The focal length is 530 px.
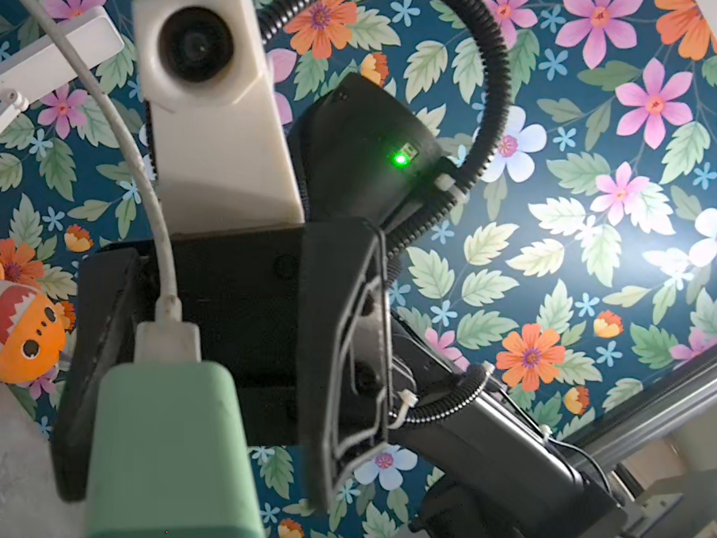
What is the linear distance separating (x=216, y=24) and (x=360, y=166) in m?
0.10

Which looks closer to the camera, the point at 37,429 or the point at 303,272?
the point at 303,272

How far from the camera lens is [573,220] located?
2.754 feet

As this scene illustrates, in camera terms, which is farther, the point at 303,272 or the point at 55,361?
the point at 55,361

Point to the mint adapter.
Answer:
(172, 444)

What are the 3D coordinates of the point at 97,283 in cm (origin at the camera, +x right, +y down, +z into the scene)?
(-8.0, 0.4, 15.1)

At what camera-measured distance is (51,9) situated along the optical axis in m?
0.57

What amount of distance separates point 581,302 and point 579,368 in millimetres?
95

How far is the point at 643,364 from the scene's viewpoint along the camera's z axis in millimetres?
928

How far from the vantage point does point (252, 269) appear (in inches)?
6.64

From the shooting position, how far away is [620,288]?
886 mm

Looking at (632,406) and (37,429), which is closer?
(37,429)

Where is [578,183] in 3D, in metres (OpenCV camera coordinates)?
(0.268, -0.106, 0.828)

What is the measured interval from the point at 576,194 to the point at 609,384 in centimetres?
27.3

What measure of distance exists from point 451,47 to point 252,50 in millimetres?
642

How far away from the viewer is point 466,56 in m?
0.76

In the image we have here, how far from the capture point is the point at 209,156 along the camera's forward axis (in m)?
0.17

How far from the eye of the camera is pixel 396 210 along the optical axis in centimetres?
26.4
